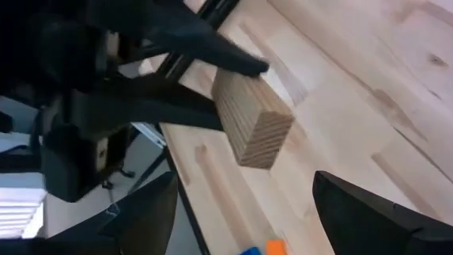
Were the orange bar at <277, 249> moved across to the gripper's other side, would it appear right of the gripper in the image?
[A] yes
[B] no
[B]
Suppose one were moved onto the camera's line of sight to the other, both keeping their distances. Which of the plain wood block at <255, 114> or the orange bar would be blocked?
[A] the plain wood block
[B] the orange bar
[B]
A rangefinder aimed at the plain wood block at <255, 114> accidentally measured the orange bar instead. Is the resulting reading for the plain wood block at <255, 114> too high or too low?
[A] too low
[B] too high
[B]
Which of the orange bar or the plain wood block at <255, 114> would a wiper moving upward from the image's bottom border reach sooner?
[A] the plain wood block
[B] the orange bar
[B]
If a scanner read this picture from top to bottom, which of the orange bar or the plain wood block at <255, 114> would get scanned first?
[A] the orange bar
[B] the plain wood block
[B]
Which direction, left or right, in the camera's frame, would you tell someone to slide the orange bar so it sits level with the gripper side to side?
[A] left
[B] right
[A]
